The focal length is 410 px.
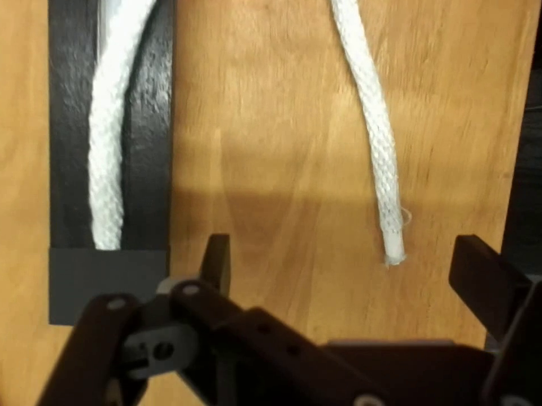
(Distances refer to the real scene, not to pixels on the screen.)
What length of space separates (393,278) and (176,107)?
8.08 inches

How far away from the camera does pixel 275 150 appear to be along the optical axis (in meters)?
0.301

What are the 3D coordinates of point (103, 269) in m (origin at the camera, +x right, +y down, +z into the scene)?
(-0.102, 0.041, 0.250)

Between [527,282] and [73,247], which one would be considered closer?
[527,282]

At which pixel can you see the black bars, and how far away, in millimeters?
(148,170), 246 millimeters

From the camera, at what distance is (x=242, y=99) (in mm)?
295

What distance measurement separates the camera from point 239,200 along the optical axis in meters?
0.303

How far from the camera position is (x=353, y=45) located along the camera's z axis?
285 millimetres

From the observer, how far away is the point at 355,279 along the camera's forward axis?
0.316 metres

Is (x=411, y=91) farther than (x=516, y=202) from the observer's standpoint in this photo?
No

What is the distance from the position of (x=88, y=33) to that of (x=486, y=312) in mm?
240

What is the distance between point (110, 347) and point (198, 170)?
21.6cm

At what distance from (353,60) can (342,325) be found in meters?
0.196

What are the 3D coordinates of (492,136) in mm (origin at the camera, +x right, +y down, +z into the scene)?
(165, -49, 311)

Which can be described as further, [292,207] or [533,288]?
[292,207]

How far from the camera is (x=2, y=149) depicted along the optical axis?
11.30 inches

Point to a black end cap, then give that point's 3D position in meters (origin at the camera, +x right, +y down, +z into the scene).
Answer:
(108, 285), at (-0.099, 0.050, 0.252)

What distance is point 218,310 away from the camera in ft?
0.344

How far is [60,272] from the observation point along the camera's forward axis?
9.85 inches
